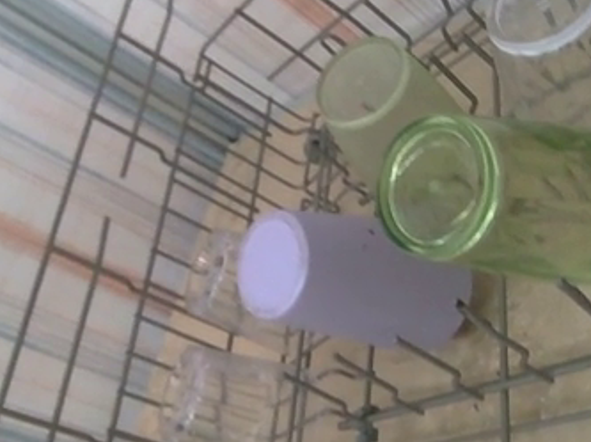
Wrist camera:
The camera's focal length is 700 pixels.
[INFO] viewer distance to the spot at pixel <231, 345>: 71 centimeters.
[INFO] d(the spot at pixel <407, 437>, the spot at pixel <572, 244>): 21 centimeters.
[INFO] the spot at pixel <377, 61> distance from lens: 40 centimeters.
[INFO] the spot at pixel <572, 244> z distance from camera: 31 centimeters.
